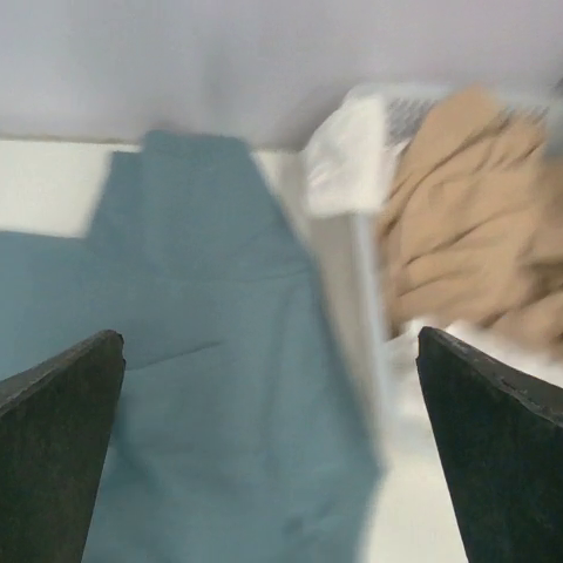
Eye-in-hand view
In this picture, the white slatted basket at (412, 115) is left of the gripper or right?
The white slatted basket at (412, 115)? right.
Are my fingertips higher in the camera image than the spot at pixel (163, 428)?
Yes.
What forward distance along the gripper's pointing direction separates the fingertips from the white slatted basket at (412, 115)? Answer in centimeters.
36.8 cm.
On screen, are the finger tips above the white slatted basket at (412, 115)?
No.
